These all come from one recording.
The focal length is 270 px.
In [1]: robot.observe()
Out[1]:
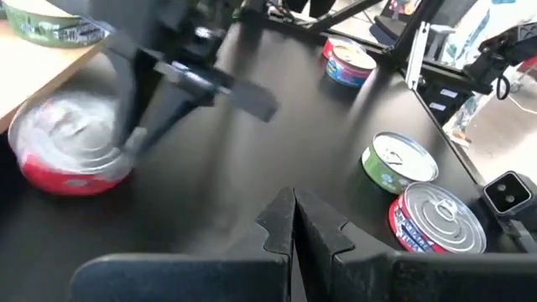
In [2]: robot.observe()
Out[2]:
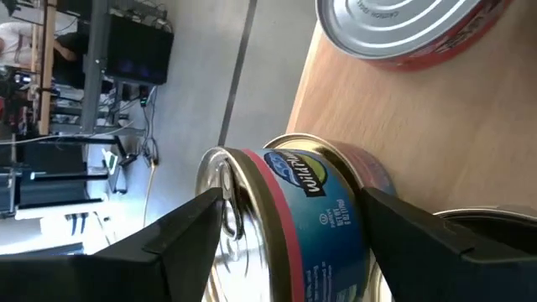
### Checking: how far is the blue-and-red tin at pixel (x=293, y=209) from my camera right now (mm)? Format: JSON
{"estimate_mm": 93}

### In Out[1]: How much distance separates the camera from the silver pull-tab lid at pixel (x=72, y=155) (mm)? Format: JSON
{"estimate_mm": 210}

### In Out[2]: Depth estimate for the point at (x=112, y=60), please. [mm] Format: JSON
{"estimate_mm": 2138}

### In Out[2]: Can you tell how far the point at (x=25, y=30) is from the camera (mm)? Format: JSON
{"estimate_mm": 2131}

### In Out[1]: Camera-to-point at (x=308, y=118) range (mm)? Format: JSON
{"estimate_mm": 413}

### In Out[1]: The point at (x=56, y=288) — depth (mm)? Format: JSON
{"estimate_mm": 177}

